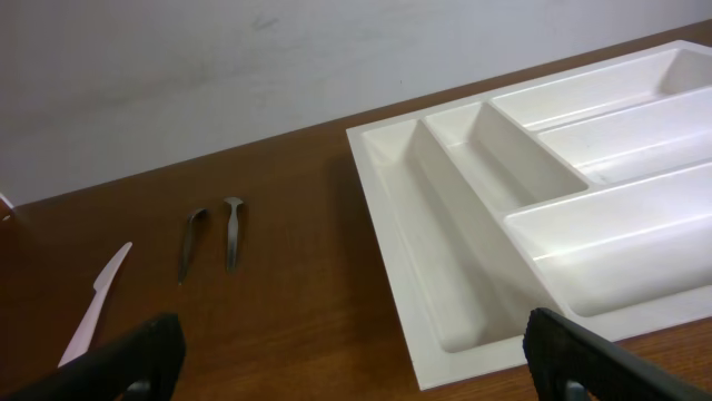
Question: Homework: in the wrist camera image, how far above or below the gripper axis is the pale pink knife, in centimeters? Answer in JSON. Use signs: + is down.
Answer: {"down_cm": 19.5}

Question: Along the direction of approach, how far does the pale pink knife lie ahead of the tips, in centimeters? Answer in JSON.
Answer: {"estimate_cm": 16.7}

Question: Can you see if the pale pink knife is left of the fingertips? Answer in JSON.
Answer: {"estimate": true}

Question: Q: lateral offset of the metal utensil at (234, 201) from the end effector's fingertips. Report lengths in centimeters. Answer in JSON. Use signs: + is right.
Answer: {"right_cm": -16.2}

